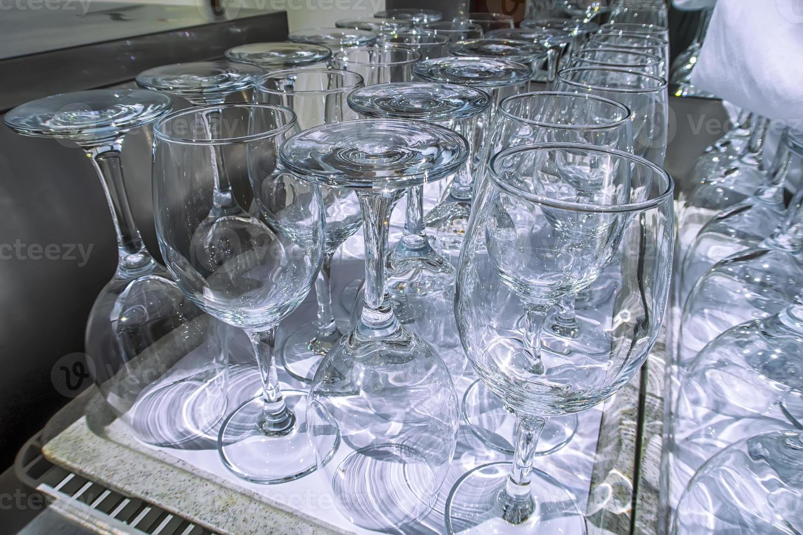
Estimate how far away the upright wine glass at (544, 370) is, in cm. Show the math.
Edge pixels: (571, 142), (544, 532)
True size ≈ 20.6 cm
Size in the image = √((571 − 544)² + (532 − 142)²) = 391 px
Focal length ≈ 550 px
Distance from the camera = focal length × true size ÷ size in the image = 550 × 20.6 ÷ 391 = 29.0 cm
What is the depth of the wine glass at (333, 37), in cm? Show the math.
Edge pixels: (289, 39), (376, 39)
True size ≈ 10.6 cm
Size in the image = 376 − 289 = 87 px
Distance from the camera = focal length × true size ÷ size in the image = 550 × 10.6 ÷ 87 = 67.0 cm
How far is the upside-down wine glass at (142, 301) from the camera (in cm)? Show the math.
Edge pixels: (79, 90), (200, 446)
True size ≈ 28.2 cm
Size in the image = √((200 − 79)² + (446 − 90)²) = 376 px
Distance from the camera = focal length × true size ÷ size in the image = 550 × 28.2 ÷ 376 = 41.2 cm
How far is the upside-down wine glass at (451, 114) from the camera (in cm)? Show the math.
Edge pixels: (348, 102), (491, 102)
True size ≈ 11.4 cm
Size in the image = 491 − 348 = 143 px
Distance from the camera = focal length × true size ÷ size in the image = 550 × 11.4 ÷ 143 = 43.8 cm
